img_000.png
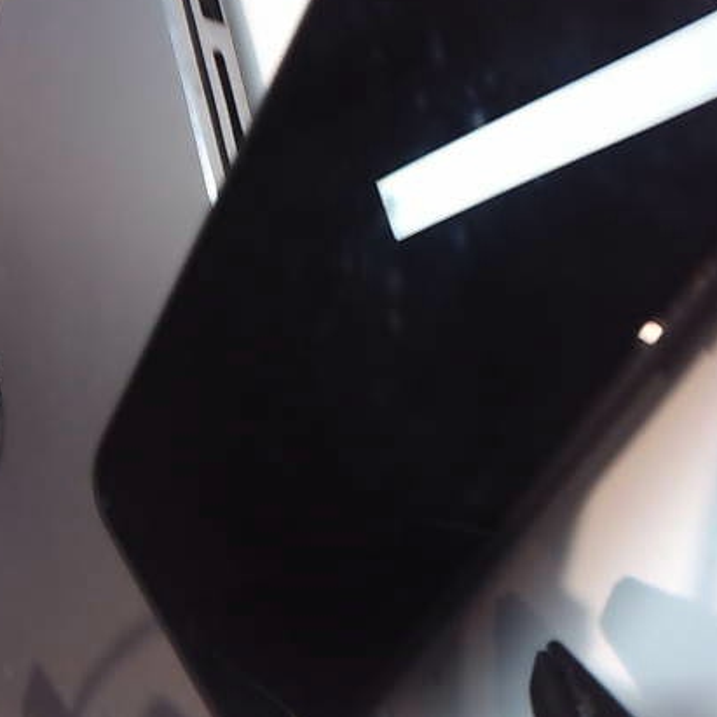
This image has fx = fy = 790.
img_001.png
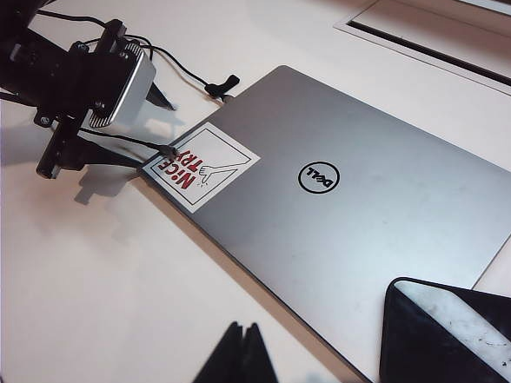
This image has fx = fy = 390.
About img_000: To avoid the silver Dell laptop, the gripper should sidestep right.
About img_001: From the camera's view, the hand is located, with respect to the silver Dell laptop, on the left.
